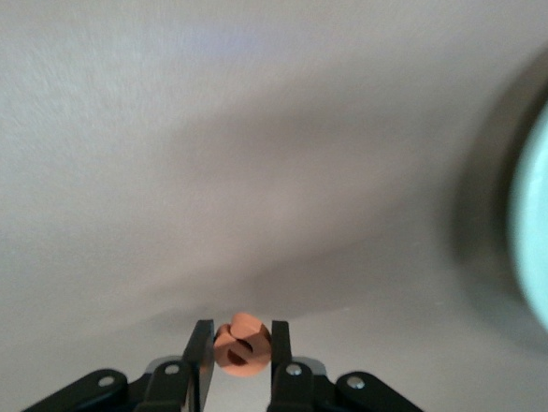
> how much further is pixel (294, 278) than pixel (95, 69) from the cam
34 mm
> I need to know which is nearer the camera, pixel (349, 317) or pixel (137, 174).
Pixel (137, 174)
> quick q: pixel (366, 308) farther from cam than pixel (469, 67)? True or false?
True
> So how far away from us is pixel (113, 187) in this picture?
172 mm
